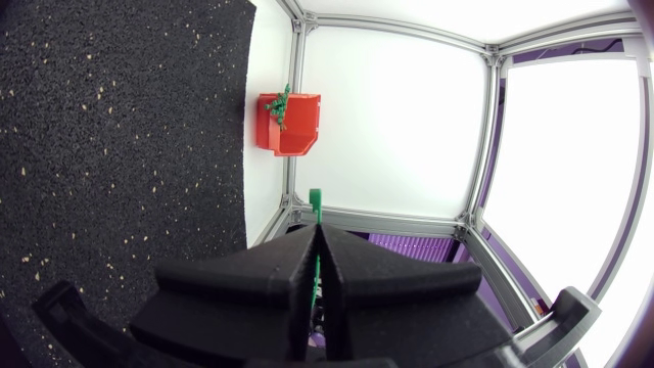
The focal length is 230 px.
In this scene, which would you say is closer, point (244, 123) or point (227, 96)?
point (227, 96)

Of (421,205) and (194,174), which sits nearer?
(194,174)

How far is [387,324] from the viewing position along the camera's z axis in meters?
0.032

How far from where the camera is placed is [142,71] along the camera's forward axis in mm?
176

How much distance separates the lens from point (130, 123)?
0.176 m

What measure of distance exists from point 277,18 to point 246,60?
0.830 ft

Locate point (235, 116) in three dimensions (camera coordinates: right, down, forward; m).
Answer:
(-0.153, -0.095, 0.409)

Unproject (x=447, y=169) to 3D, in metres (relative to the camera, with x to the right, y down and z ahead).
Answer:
(0.498, 0.010, 0.794)

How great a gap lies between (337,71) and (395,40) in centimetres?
24.3

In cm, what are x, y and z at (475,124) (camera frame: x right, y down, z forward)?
(60.6, -16.2, 72.8)

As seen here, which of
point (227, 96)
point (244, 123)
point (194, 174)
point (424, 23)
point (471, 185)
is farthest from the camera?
point (471, 185)

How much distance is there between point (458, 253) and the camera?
95.29 inches

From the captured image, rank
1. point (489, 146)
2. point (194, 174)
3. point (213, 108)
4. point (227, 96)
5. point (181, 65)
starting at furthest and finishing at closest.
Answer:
1. point (489, 146)
2. point (227, 96)
3. point (213, 108)
4. point (194, 174)
5. point (181, 65)

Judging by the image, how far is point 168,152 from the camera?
24.4 centimetres

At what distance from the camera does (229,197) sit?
42.4cm

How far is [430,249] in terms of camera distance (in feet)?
8.766

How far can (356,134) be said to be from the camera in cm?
81.7

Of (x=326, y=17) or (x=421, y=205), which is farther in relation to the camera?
(x=421, y=205)

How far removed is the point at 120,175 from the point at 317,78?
28.42 inches

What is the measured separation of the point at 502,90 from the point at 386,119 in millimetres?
518

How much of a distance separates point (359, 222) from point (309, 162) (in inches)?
11.85

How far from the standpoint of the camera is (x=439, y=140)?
0.771m

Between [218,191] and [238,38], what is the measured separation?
28.1 centimetres
